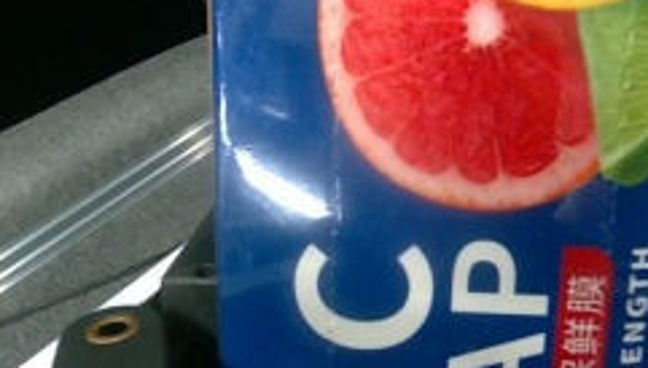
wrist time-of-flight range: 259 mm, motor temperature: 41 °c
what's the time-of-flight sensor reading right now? 259 mm
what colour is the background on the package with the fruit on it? it's blue.
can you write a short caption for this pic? close-up of a package with a grapefruit slice
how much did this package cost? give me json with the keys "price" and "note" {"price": null, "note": "can't tell the price from the photo"}
Q: distance between the spot at pixel (x=420, y=326) and the box @ (x=458, y=210) (centimeters)? 1.2 cm
